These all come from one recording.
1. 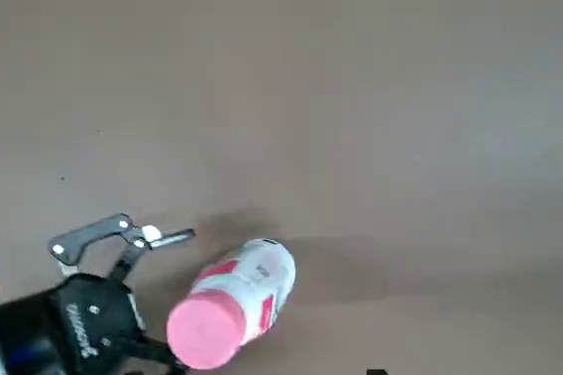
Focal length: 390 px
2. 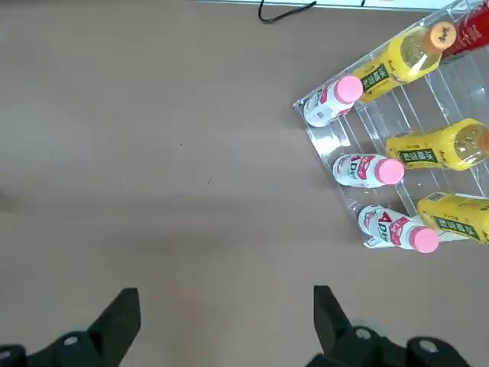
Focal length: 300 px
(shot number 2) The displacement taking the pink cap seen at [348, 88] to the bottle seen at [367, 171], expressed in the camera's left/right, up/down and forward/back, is 46 millimeters right, 122 millimeters down and 43 millimeters forward.
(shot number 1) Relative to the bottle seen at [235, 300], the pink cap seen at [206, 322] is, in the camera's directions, 13 millimeters left, 10 millimeters down and 15 millimeters back.
